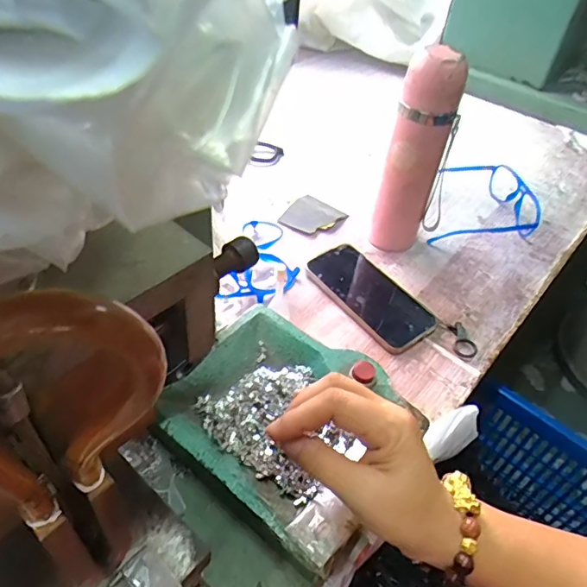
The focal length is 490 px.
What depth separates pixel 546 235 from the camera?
2.280ft

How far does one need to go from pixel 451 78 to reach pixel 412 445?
0.364 m

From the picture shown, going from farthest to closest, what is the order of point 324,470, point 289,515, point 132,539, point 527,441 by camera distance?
1. point 527,441
2. point 289,515
3. point 324,470
4. point 132,539

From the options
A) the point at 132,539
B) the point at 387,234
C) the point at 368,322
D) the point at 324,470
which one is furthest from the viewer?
the point at 387,234

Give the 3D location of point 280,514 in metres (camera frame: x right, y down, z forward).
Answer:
(-0.009, 0.151, 0.336)

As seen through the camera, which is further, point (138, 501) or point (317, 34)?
point (317, 34)

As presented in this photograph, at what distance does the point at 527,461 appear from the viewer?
3.188 ft

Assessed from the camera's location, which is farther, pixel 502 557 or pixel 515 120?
pixel 515 120

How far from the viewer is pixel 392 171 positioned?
0.575 metres

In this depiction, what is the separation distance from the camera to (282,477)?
360 mm

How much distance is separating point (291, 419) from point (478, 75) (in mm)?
1010

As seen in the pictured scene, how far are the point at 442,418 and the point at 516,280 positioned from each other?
0.250 m

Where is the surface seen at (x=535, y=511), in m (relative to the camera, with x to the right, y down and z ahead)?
(0.512, 0.461, 1.043)

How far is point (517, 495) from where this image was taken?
1.053 meters

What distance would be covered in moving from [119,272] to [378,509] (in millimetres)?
221

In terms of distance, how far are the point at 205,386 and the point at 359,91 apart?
37.21 inches

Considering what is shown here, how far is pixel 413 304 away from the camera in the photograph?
0.576 meters

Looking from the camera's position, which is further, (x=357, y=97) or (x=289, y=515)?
(x=357, y=97)

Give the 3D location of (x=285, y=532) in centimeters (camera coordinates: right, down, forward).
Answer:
(-0.5, 15.8, 32.6)

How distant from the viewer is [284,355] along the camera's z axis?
1.449 feet

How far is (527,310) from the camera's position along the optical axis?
595 millimetres

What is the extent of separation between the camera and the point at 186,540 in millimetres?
216

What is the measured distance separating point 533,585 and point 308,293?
0.361m
